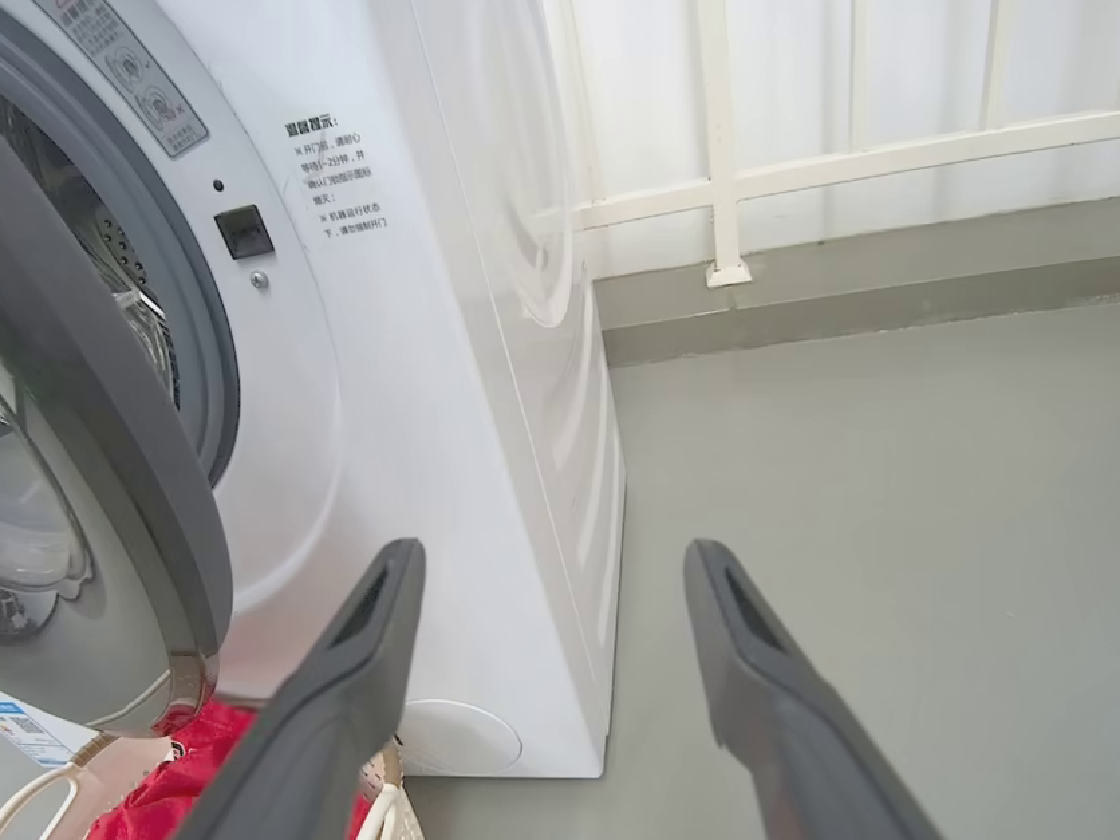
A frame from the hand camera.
1. Tell me how far into the scene the white railing sits, measured from the camera. I need it in millimetres. Return JSON.
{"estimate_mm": 1017}
2. Tell me how far into the scene the printed notice seen at (x=340, y=189) sits, measured from the camera. I need it in millimetres. Return JSON.
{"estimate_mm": 285}
3. will need to grip the printed notice seen at (x=340, y=189), how wide is it
I need it in millimetres. Return JSON.
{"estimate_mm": 33}
4. In three-dimensional space, how far apart are the printed notice seen at (x=340, y=189) and the white railing seen at (x=1067, y=126) (millimetres)? Return JSON.
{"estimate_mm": 1287}
